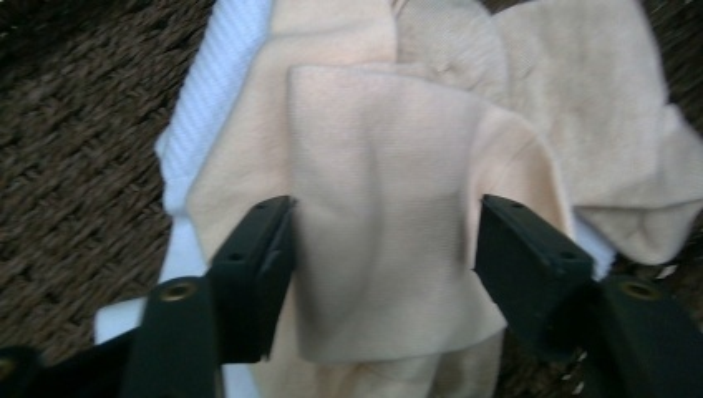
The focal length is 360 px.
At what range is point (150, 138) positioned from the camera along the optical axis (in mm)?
139

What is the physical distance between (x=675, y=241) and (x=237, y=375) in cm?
17.7

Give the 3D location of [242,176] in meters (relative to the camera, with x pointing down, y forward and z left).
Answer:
(-0.007, 0.112, 0.034)

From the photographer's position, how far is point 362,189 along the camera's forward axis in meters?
0.100

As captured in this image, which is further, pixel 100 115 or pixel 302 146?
pixel 100 115

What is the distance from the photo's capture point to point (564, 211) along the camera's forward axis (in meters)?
0.105

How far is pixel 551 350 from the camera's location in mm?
71

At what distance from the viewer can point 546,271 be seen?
0.068 metres

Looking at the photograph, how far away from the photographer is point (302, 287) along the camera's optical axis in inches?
3.47

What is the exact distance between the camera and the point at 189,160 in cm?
11.9

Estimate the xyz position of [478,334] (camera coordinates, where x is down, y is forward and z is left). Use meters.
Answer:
(0.037, 0.098, -0.034)

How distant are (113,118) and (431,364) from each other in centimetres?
14.5

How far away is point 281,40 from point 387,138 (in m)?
0.045

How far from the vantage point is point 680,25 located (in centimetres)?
17.1

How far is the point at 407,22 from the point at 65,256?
149 millimetres

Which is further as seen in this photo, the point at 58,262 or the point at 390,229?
the point at 58,262

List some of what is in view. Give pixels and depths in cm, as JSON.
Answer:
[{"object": "white cloth", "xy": [213, 92], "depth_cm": 11.8}, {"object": "cream cloth", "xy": [382, 241], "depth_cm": 10.2}]

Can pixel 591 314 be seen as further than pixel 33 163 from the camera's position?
No
